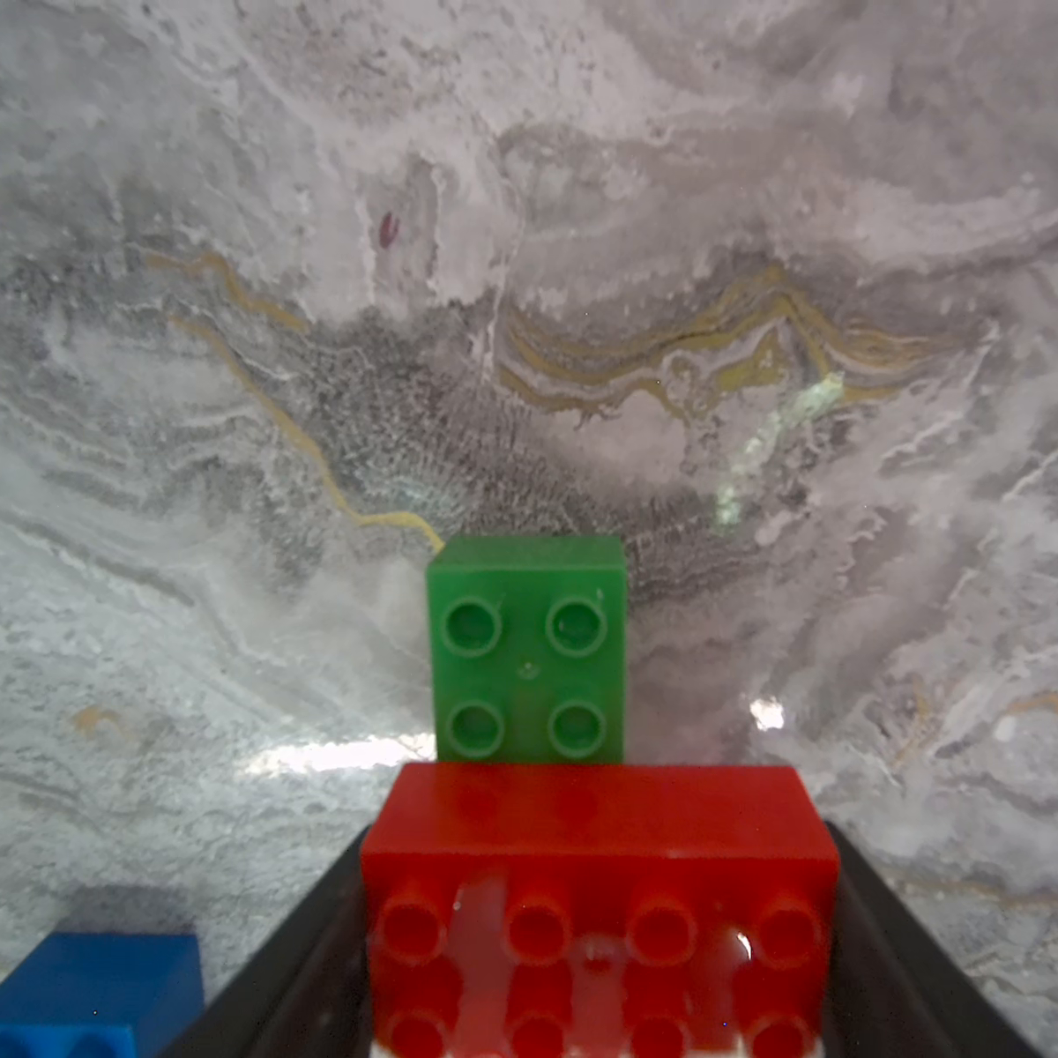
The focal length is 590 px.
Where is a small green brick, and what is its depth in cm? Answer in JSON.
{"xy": [527, 649], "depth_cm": 9.4}
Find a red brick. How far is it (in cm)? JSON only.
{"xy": [600, 926], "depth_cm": 7.7}
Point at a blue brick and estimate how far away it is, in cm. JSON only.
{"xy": [84, 994], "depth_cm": 11.6}
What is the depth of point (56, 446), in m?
0.108
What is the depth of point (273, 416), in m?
0.107
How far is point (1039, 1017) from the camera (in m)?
0.135
